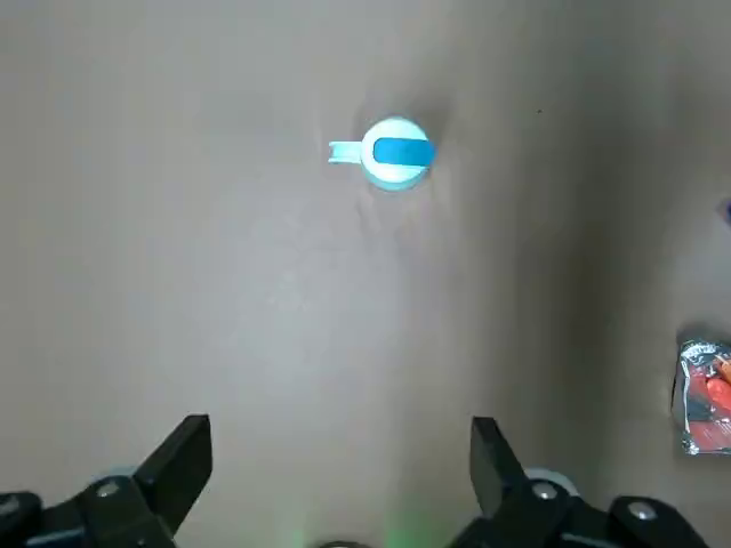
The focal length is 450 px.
Fingertips: closer than 12 centimetres to the bottle located at <395, 154>? Return a boolean.
Answer: False
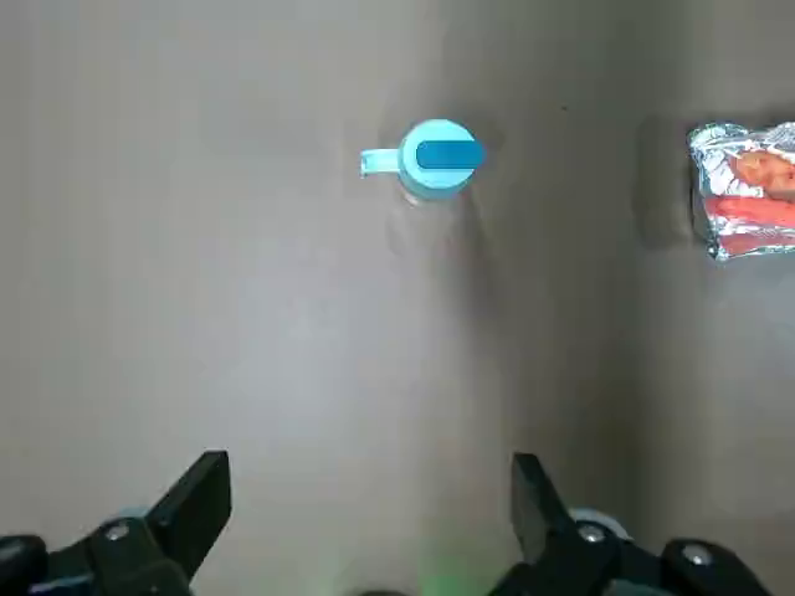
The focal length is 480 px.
Fingertips: closer than 12 centimetres to the bottle located at <436, 159>? Return a boolean.
Answer: False
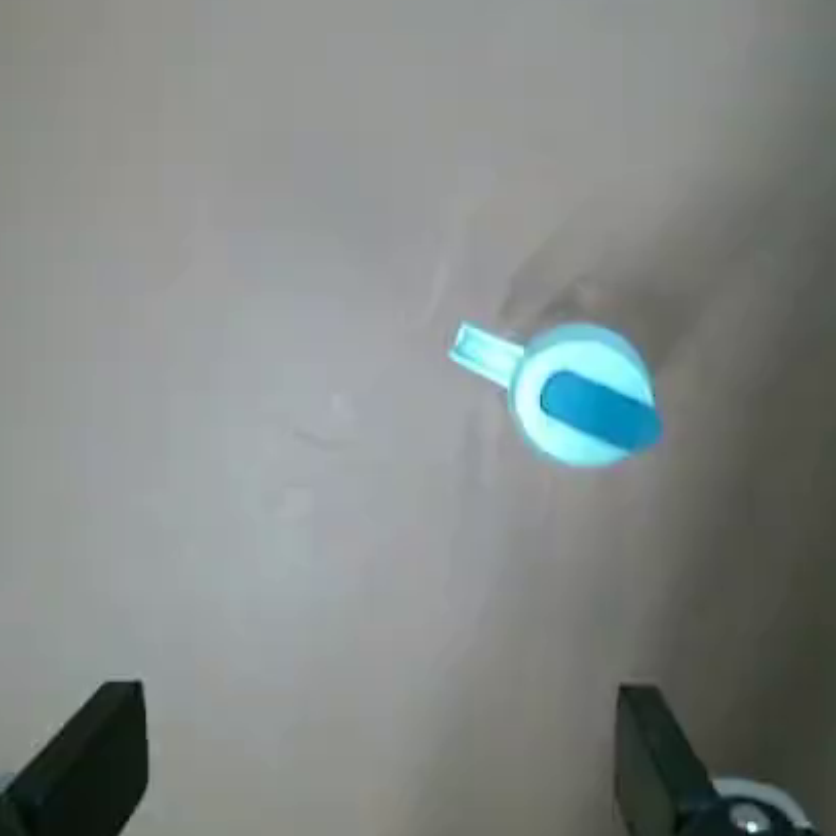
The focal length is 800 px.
Fingertips: closer than 30 centimetres to the light blue cap located at <588, 393>? Return a boolean.
Answer: True
